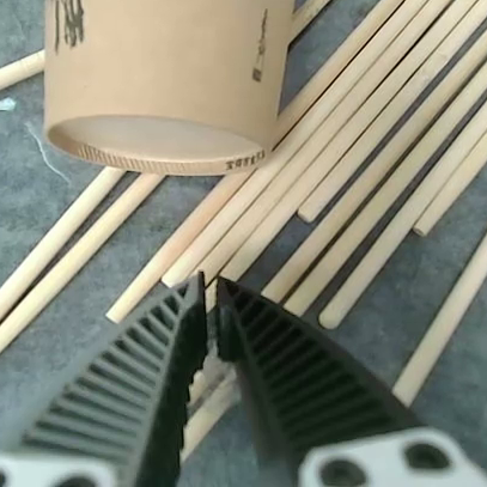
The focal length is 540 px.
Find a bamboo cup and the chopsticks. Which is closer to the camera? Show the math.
Bamboo cup: at (168, 32), depth ≈ 10.3 cm
Chopsticks: at (407, 128), depth ≈ 15.7 cm
Compare the depths: 10.3 < 15.7
Answer: bamboo cup
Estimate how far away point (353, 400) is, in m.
0.087
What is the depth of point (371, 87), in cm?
15.9
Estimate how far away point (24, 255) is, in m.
0.151
